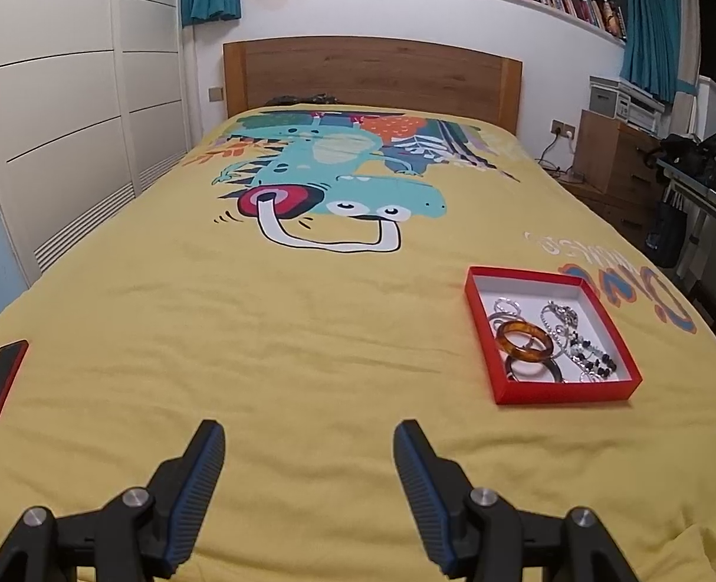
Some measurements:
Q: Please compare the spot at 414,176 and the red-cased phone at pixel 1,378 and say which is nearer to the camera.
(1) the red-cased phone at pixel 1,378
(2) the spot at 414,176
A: (1) the red-cased phone at pixel 1,378
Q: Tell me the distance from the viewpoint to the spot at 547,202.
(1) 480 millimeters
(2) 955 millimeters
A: (2) 955 millimeters
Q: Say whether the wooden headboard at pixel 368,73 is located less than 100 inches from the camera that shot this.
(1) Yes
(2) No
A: (1) Yes
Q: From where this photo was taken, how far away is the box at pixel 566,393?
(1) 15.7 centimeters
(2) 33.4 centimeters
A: (2) 33.4 centimeters
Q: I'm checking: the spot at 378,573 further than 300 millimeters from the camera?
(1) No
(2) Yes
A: (1) No
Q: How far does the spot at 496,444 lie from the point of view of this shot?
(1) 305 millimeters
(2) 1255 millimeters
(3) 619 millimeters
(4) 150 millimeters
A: (1) 305 millimeters
